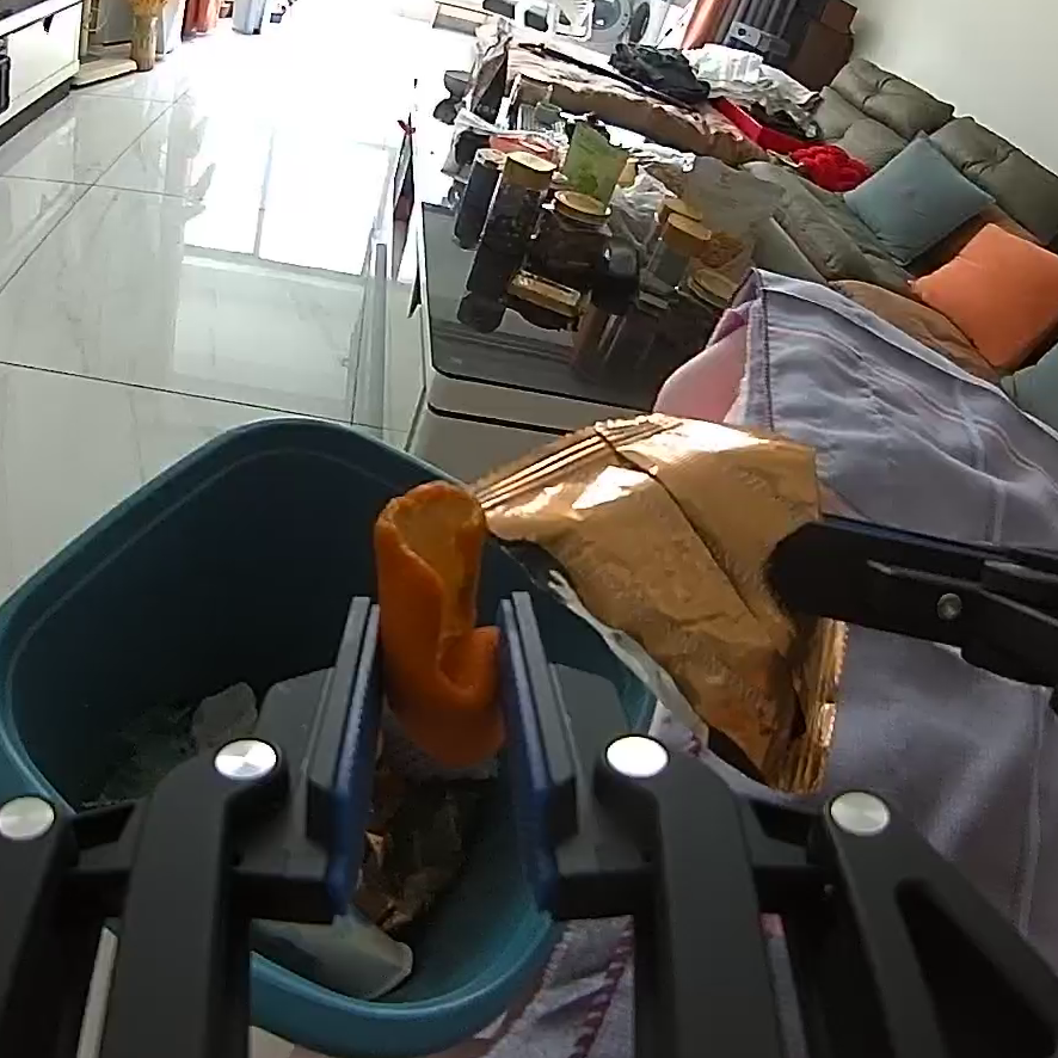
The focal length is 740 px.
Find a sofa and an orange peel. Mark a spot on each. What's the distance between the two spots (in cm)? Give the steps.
Sofa: at (982, 202), depth ≈ 166.7 cm
Orange peel: at (435, 596), depth ≈ 11.1 cm
Difference in the image plane ≈ 173.3 cm
Depth difference = 166.7 - 11.1 = 155.6 cm
Total distance = √(difference in the image plane² + depth difference²) = √(173.3² + 155.6²) = 232.9 cm
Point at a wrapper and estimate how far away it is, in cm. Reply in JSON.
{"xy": [671, 548], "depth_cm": 15.2}
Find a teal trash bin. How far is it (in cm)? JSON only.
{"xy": [62, 632], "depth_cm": 21.5}
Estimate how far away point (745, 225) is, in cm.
106.8
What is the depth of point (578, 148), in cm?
113.7
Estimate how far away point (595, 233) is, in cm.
102.3
